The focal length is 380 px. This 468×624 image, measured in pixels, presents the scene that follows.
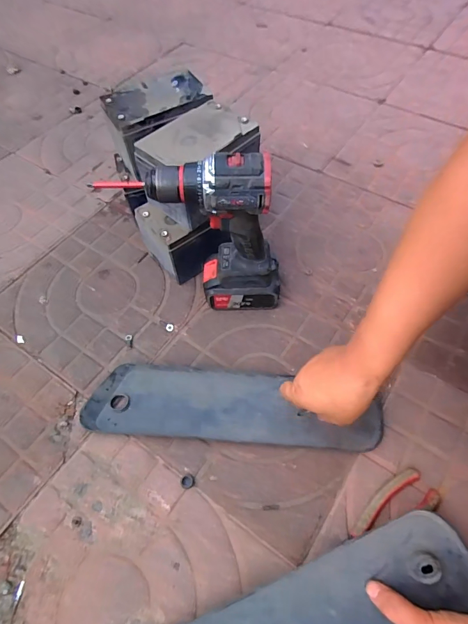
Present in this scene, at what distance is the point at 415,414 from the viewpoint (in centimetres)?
49.7

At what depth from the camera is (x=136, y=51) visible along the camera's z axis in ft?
3.413

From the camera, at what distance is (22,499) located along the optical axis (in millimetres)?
462

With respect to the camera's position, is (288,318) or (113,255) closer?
(288,318)

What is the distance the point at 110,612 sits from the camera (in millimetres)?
401

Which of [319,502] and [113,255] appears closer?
[319,502]

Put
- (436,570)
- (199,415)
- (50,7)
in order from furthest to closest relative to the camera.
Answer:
(50,7), (199,415), (436,570)

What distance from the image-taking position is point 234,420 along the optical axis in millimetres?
493

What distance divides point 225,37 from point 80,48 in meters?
0.412

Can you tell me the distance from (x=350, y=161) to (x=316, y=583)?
0.722 metres

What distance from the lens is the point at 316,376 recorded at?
15.99 inches

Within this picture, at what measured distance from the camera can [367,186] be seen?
735 mm

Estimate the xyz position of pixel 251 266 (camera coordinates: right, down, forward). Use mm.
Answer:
(24, -63, 519)

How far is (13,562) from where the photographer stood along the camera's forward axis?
16.87 inches

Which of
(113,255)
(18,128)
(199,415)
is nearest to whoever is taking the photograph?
(199,415)

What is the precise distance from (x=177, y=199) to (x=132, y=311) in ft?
0.770

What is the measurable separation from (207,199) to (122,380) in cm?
27.7

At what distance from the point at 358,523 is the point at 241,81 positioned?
1.026m

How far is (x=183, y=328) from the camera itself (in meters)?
0.578

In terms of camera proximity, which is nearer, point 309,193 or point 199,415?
point 199,415

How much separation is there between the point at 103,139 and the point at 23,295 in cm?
41.2

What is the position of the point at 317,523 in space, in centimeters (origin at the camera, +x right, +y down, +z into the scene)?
(9.6, 24.3, 43.3)

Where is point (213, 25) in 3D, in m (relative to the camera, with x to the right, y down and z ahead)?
(-0.063, -0.864, 1.140)
